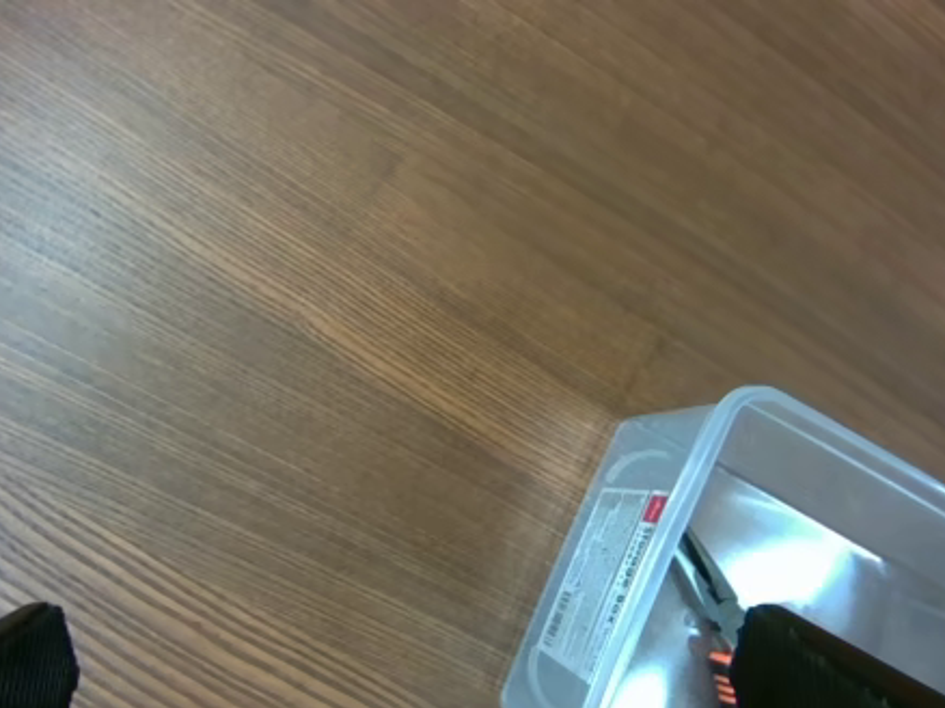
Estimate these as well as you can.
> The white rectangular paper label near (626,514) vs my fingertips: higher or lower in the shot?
higher
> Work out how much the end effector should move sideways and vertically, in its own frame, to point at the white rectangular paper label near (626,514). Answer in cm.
9.4 cm to the right and 10.8 cm down
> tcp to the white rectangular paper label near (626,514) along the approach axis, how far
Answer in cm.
17.7 cm
